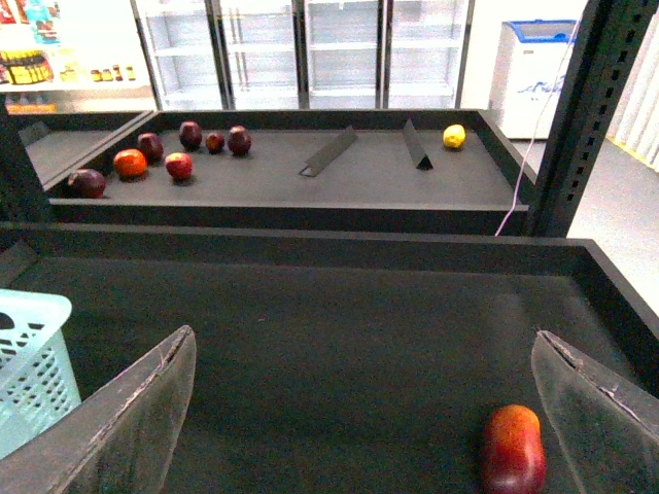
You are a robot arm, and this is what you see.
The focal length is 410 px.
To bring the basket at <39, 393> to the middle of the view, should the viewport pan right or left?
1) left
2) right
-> 1
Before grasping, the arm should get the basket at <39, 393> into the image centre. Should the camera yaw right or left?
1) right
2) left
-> 2
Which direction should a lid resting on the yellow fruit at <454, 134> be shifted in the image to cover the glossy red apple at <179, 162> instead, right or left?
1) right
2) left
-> 2
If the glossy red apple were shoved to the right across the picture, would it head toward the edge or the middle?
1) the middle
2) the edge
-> 1
